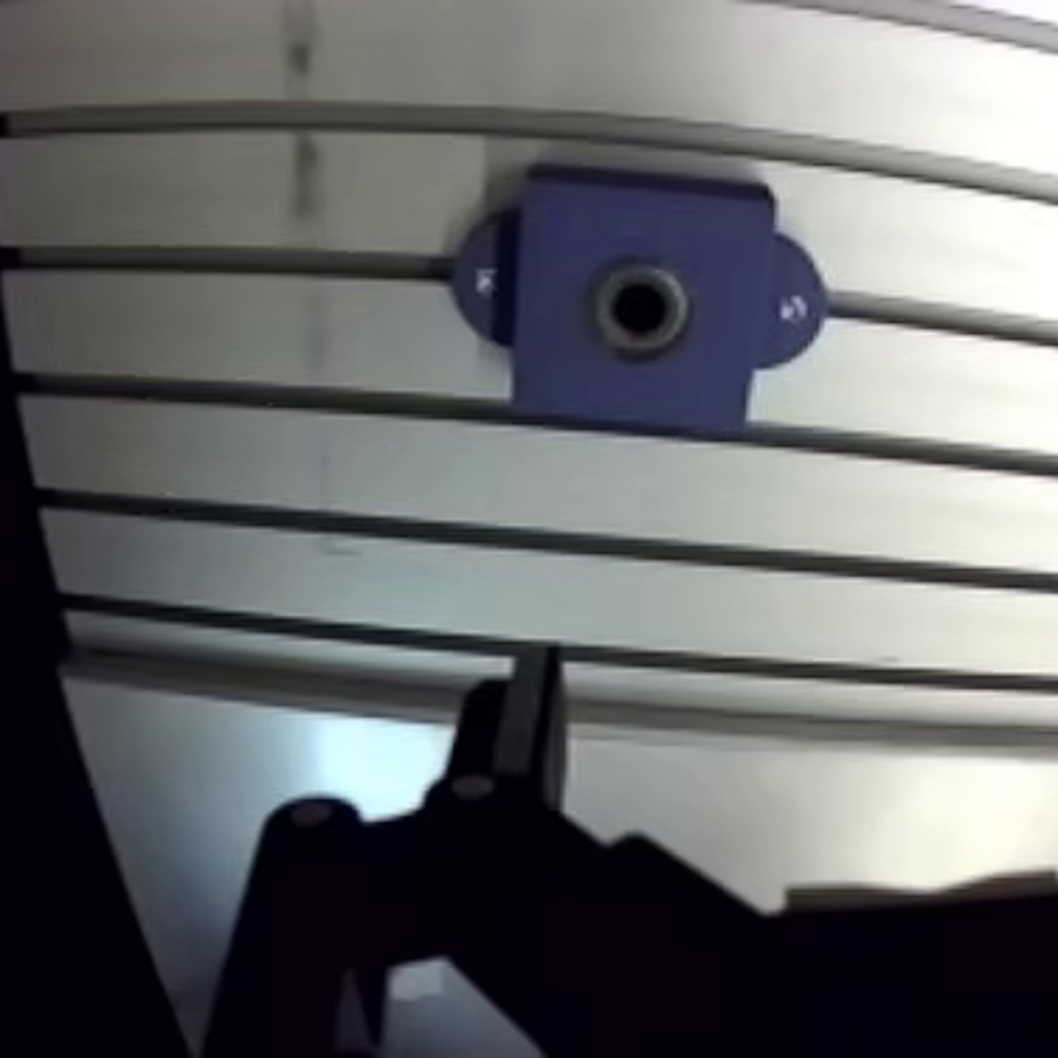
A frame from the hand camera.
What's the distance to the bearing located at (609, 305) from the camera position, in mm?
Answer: 320 millimetres.
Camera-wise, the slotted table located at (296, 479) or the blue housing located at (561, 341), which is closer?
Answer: The blue housing.
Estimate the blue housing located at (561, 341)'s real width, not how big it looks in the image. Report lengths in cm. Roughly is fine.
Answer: 8 centimetres.
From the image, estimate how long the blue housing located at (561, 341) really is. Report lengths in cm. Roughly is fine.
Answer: 12 centimetres.
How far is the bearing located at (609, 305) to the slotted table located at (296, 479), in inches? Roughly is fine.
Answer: 5 inches.
